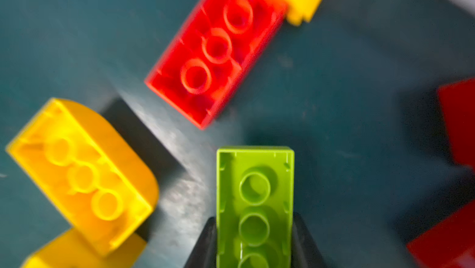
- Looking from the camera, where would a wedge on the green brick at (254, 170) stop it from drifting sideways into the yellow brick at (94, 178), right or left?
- left
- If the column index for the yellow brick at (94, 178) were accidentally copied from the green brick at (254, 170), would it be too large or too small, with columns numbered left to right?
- too large
